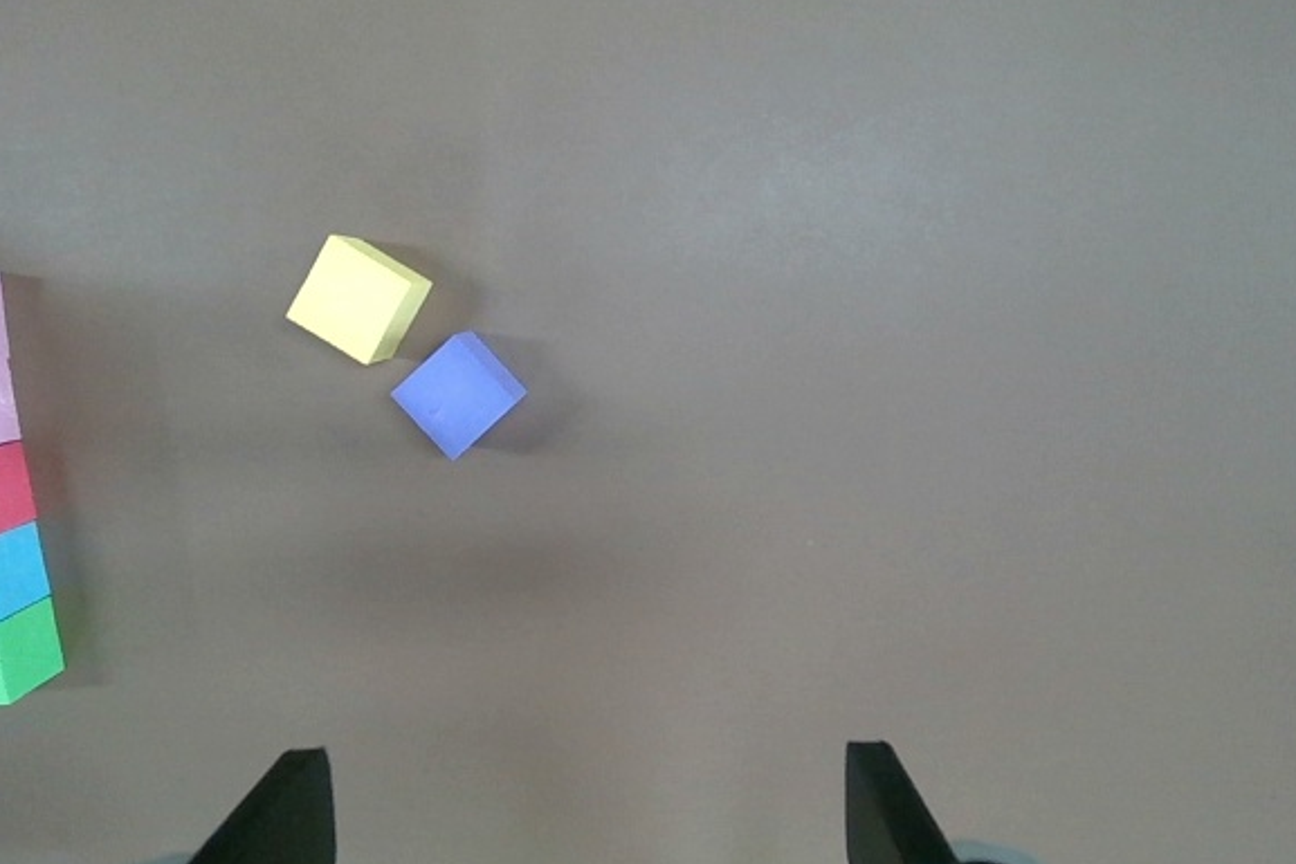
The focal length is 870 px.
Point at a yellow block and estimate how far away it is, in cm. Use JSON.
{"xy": [360, 299], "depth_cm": 55.8}
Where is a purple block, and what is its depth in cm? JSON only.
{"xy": [459, 393], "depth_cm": 57.0}
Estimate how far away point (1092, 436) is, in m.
0.64
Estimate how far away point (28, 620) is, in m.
0.63
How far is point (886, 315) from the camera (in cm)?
62.0
